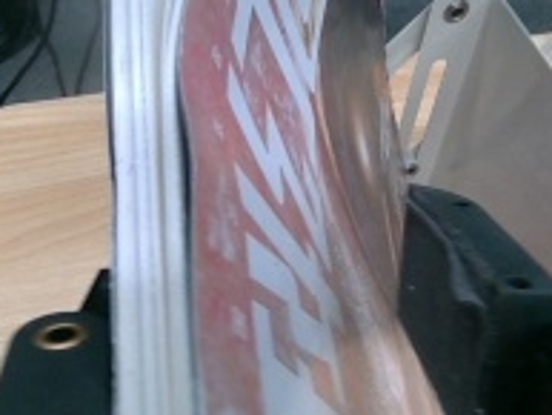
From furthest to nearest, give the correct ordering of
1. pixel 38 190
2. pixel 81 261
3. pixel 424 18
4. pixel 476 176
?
pixel 38 190, pixel 81 261, pixel 476 176, pixel 424 18

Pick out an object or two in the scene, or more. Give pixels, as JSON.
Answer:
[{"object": "book", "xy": [281, 213]}]

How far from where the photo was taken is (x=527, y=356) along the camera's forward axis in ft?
0.261

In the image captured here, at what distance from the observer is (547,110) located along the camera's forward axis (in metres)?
0.210

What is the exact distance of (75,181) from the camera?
0.370 metres

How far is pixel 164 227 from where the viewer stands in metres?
0.068

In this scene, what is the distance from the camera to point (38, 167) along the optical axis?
1.231 ft

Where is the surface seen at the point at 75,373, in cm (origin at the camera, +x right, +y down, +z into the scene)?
(-2.1, 1.8, 6.6)

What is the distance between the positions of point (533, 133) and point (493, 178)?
0.037 meters

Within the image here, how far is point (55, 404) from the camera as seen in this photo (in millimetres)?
61

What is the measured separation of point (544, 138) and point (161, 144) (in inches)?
7.02

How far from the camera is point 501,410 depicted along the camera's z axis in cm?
8.3

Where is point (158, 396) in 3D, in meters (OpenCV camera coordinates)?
(-0.012, 0.019, 0.061)

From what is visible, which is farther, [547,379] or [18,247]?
[18,247]

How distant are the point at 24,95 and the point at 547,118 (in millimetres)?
1276

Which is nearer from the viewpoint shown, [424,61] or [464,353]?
[464,353]

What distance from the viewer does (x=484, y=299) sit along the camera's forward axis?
0.081 meters
